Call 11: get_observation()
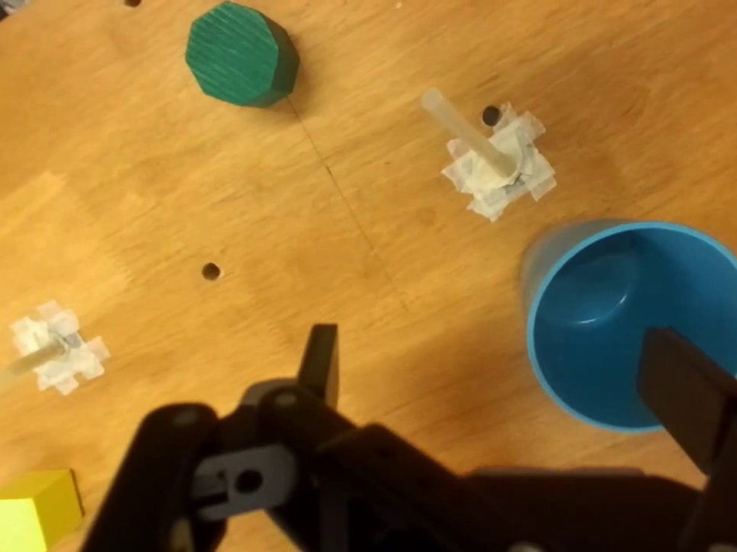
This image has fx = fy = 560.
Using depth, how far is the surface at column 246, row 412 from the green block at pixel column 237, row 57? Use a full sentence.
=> In the real scene, the surface at column 246, row 412 and the green block at pixel column 237, row 57 are separated by 16.2 cm, point to point.
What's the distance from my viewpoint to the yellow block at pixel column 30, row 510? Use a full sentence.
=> In camera coordinates, the yellow block at pixel column 30, row 510 has a depth of 30.5 cm.
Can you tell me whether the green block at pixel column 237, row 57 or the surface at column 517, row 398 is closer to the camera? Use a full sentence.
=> Of the green block at pixel column 237, row 57 and the surface at column 517, row 398, the lower depth value goes to the green block at pixel column 237, row 57.
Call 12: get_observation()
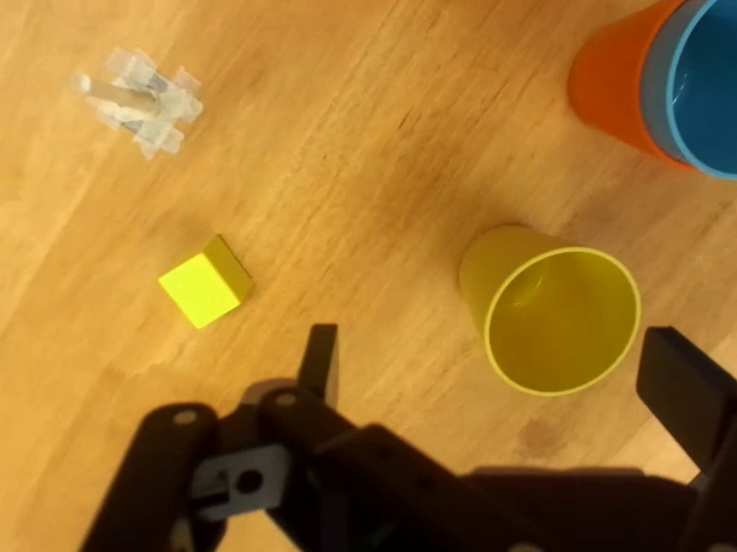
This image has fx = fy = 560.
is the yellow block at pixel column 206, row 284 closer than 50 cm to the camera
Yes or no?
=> Yes
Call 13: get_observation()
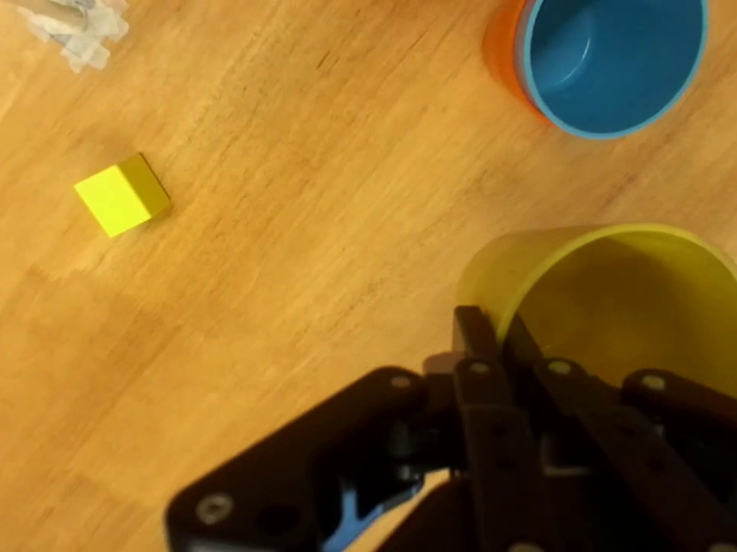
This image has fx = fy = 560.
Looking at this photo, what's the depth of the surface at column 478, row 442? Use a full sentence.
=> The z-distance from the camera to the surface at column 478, row 442 is 9.3 cm.
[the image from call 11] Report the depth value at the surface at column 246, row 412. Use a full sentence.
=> The estimated depth of the surface at column 246, row 412 from the camera is 11.8 cm.
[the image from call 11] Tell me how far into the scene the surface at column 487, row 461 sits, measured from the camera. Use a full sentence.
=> The surface at column 487, row 461 has a depth from the camera of 30.3 cm.
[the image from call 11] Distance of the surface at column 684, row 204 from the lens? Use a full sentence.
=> Measured from the camera, the surface at column 684, row 204 is 26.1 cm away.
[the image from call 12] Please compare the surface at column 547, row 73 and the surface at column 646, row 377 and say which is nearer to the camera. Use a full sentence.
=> Between the surface at column 547, row 73 and the surface at column 646, row 377, the one closer to the camera is the surface at column 646, row 377.
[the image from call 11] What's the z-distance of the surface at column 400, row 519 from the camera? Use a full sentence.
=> Measured from the camera, the surface at column 400, row 519 is 7.9 cm away.
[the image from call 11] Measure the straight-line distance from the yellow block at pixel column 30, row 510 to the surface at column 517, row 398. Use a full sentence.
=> The estimated distance from the surface at column 517, row 398 to the yellow block at pixel column 30, row 510 is 26.6 cm.
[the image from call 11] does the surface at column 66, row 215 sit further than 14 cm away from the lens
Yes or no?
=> Yes
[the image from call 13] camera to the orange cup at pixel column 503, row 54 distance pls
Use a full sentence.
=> The orange cup at pixel column 503, row 54 sits 27.0 cm from the camera.
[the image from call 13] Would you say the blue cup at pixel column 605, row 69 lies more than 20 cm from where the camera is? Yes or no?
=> Yes
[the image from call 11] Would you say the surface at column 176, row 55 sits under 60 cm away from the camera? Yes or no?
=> Yes
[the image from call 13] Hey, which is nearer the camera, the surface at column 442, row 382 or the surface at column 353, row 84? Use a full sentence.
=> In the depth comparison of the surface at column 442, row 382 and the surface at column 353, row 84, the closer one is the surface at column 442, row 382.
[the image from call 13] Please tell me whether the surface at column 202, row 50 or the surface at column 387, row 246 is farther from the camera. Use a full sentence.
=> Looking at the surface at column 202, row 50 and the surface at column 387, row 246, the one further back is the surface at column 387, row 246.
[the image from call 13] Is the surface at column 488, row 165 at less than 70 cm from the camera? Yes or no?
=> Yes
